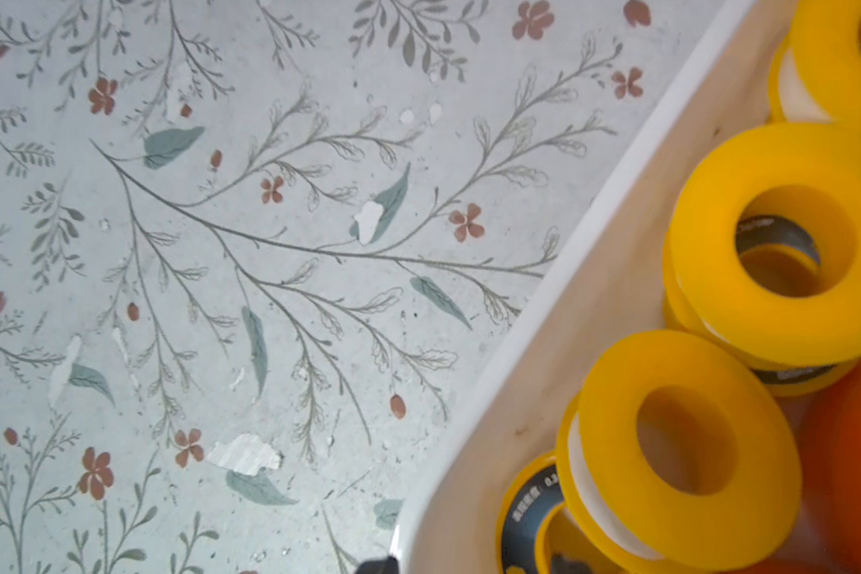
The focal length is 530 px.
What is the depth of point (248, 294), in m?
0.221
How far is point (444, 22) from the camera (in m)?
0.221
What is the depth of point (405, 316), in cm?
20.4
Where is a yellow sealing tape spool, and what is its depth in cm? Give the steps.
Pixel: (701, 517)
Edges: (561, 485), (787, 423)
Size in the image = √((787 − 561)² + (485 − 423)²) = 234 px
Real size ≈ 6.0 cm
Distance = focal length × real size ÷ size in the image = 530 × 6.0 ÷ 234 = 13.6 cm
